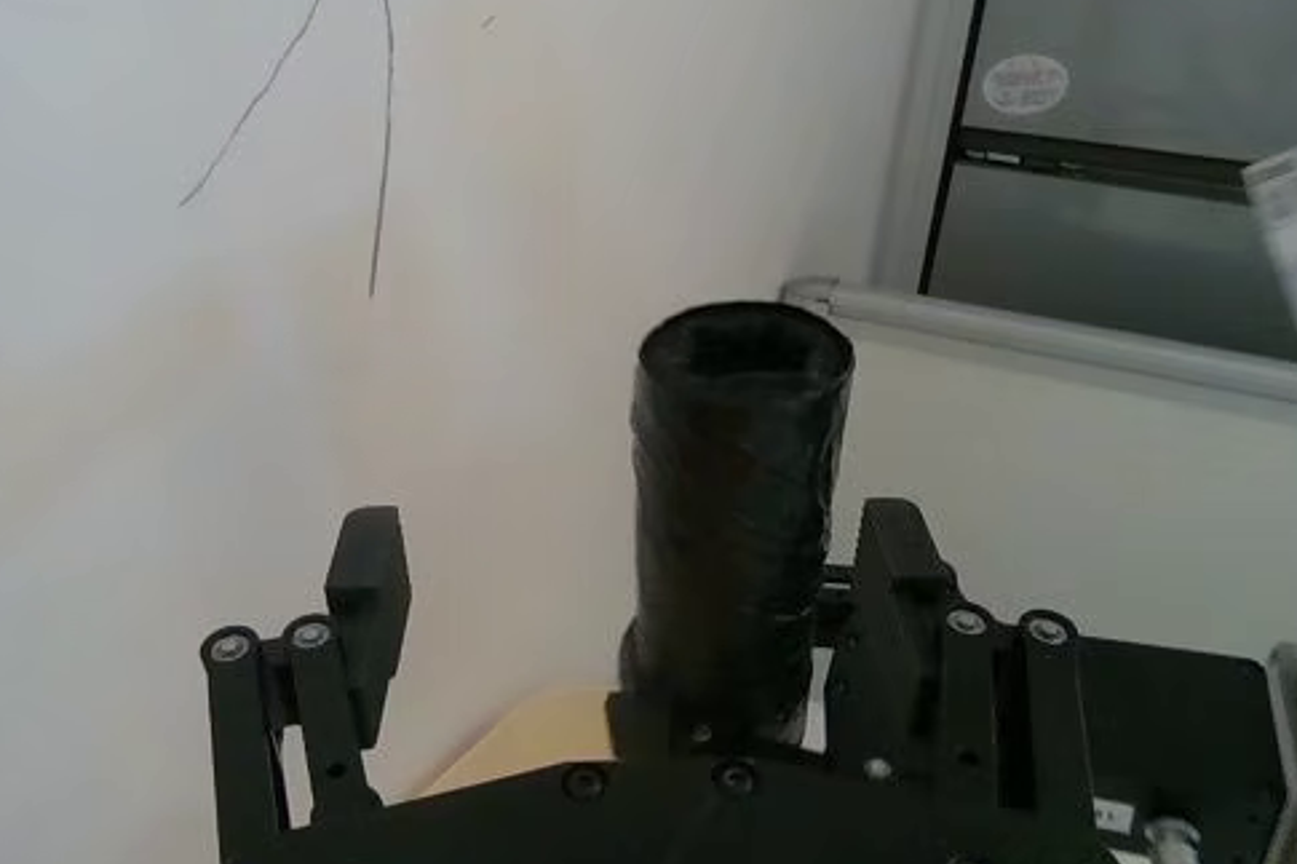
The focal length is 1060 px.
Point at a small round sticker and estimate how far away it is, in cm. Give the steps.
Location: (1022, 84)
Endpoints: (982, 84), (1068, 84)
Size in the image = 1068 - 982 = 86 px
Physical size: about 7.5 cm
Depth = focal length * physical size / size in the image = 1060 * 7.5 / 86 = 92.4 cm
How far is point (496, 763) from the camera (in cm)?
49.5
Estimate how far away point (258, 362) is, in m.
0.30
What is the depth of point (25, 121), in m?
0.22
